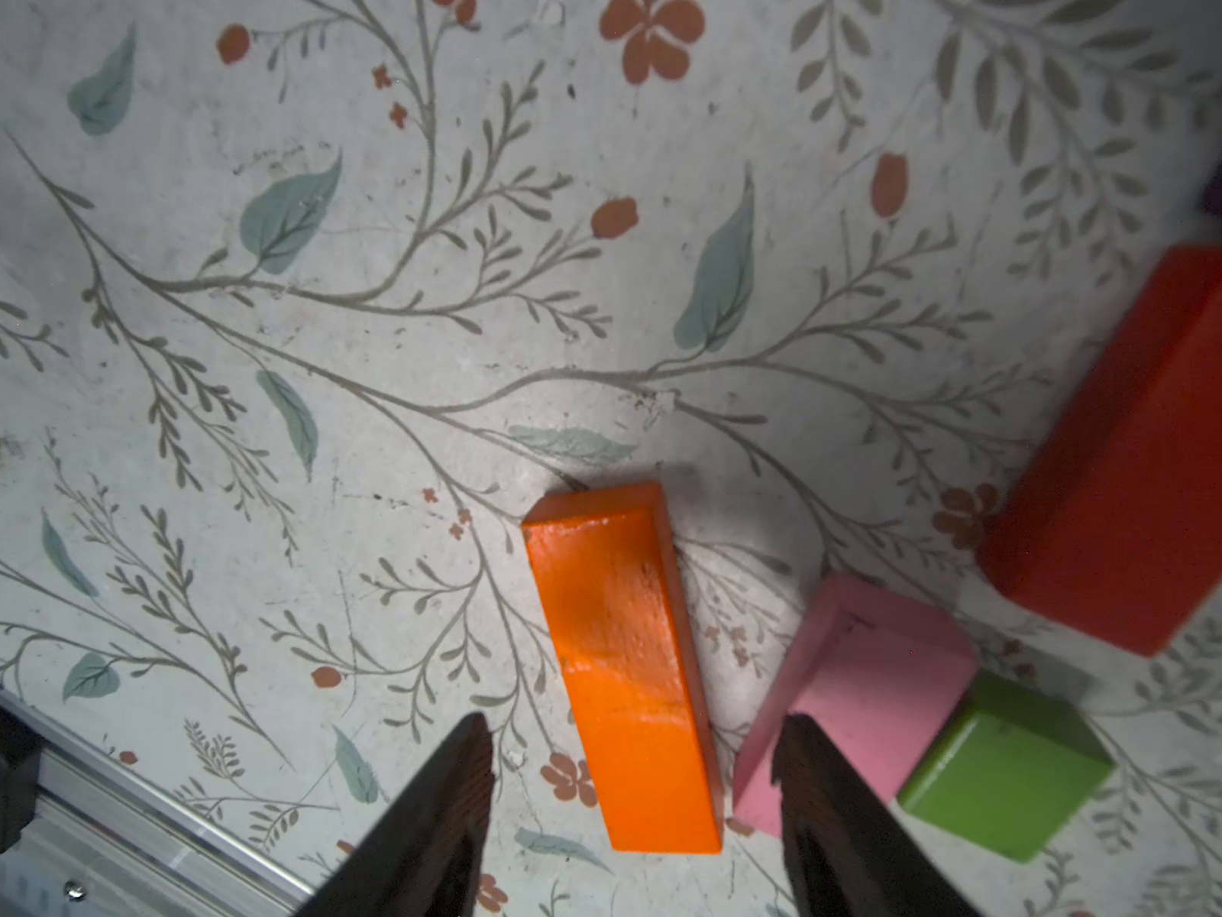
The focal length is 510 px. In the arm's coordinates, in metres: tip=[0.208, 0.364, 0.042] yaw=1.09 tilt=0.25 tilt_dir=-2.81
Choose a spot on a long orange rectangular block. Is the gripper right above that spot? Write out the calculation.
Long orange rectangular block: at (616, 627)
Spot straight below the gripper: (661, 672)
Offset right in the image ~ -0.010 m
Offset up in the image ~ 0.010 m
Image right, in the arm's axes = (cos(yaw), sin(yaw)) = (cos(1.09), sin(1.09)) = (0.462, 0.887)
Image up, in the arm's axes = (-sin(yaw), cos(yaw)) = (-0.887, 0.462)
Move = offset right * image right + offset up * image up = -0.010 * (0.462, 0.887) + 0.010 * (-0.887, 0.462) = (-0.013, -0.004) m
Goal = tip + move = (0.208, 0.364) + (-0.013, -0.004) = (0.195, 0.360) m
Length of the move = sqrt((-0.013)**2 + (-0.004)**2) = 0.014 m
Lined up (within 0.02 m)? 0.014 < 0.02, so yes
